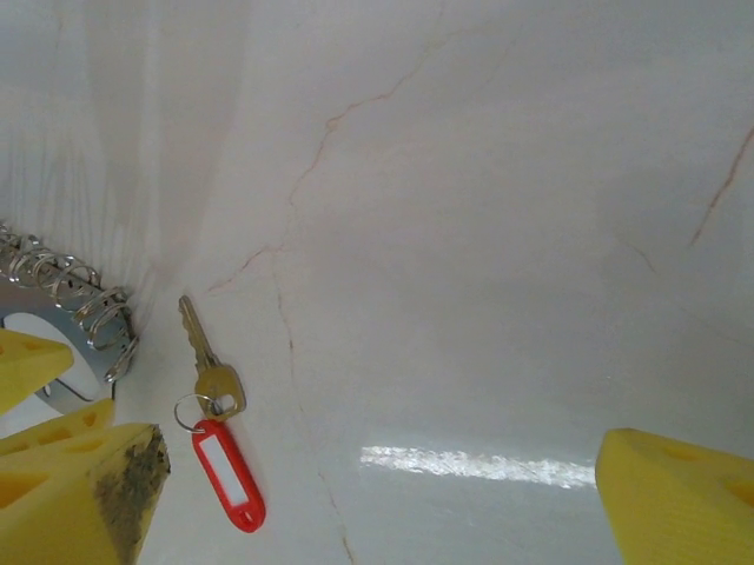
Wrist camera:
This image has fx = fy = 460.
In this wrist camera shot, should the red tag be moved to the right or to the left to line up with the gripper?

right

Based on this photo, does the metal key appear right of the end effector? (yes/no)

no

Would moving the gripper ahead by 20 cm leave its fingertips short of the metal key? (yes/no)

no

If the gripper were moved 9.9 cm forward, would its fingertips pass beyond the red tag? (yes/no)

yes

